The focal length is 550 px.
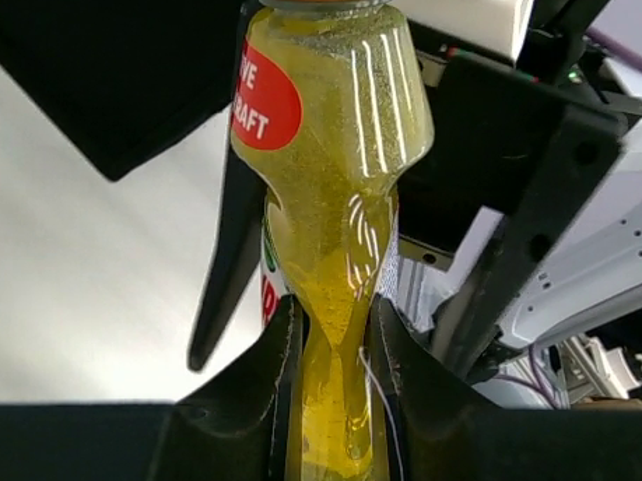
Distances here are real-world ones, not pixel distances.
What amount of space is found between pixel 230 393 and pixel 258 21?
0.254 ft

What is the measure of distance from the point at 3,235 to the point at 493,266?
1.023ft

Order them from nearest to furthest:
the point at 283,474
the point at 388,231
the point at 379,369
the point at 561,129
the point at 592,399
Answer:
the point at 283,474 → the point at 379,369 → the point at 388,231 → the point at 561,129 → the point at 592,399

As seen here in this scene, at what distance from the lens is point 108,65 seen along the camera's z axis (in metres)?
0.413

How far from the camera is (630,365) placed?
4.666ft

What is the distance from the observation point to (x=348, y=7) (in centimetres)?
10.8

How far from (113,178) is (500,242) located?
1.169 ft

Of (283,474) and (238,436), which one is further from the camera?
(283,474)

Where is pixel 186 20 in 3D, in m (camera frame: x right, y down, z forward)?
(-0.095, -0.156, 0.390)

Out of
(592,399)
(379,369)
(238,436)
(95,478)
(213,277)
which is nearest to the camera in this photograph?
(95,478)

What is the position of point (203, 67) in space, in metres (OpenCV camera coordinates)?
(-0.087, -0.128, 0.409)

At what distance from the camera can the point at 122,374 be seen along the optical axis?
14.44 inches

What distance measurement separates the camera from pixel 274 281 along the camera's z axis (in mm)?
144

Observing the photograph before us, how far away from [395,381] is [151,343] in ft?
1.117

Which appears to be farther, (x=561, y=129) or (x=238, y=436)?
(x=561, y=129)

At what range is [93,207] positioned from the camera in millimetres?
419

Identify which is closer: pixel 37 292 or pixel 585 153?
pixel 585 153

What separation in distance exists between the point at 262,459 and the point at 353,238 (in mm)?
70

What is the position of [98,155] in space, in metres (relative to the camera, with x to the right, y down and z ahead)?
(-0.176, -0.067, 0.442)

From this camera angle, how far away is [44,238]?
37.4cm

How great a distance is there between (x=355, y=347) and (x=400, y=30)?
0.077 meters

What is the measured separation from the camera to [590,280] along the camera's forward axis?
480 millimetres

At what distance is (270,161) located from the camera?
0.404 ft
